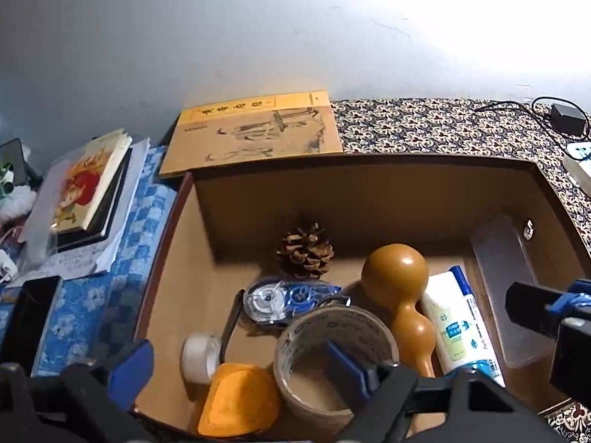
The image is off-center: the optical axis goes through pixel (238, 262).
Taking the camera as the origin, where is the pine cone? Express it as x, y, z in mm along x right, y down, z forward.

[51, -6, 314]

Estimate where the small white roll is relative to the camera in 3D, returning x, y, z in mm with axes x right, y down, z forward.

[-35, 75, 264]

Report the vector from the camera to the correction tape dispenser as three numbers in mm, with axes x right, y down, z forward.

[34, 36, 311]

